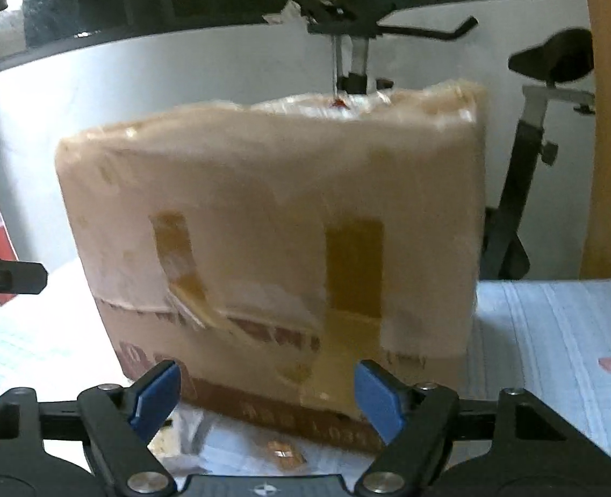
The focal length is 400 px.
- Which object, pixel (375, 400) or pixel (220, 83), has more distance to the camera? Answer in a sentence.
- Pixel (220, 83) is further away.
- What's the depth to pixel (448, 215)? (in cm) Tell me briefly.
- Close to 16.7 cm.
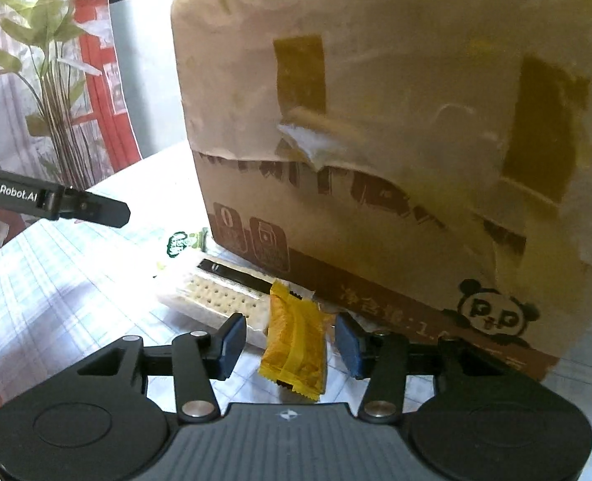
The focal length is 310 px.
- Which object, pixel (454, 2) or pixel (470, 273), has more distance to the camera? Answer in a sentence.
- Pixel (470, 273) is further away.
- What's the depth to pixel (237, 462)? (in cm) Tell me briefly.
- Close to 4.1 cm.
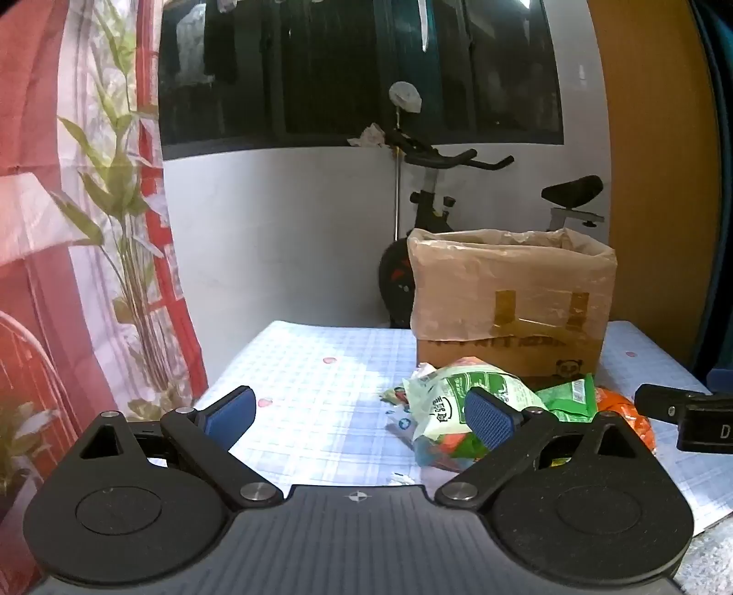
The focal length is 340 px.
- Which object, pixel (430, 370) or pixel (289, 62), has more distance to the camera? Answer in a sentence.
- Pixel (289, 62) is further away.
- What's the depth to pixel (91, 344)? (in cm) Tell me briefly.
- Close to 45.7 cm.
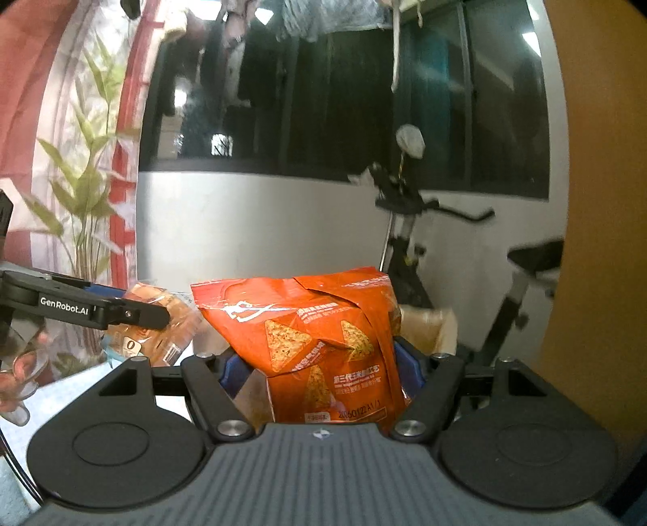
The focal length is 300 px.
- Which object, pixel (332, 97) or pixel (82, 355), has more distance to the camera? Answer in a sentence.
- Pixel (332, 97) is further away.
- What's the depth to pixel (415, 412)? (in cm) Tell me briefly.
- Close to 6.2 cm.
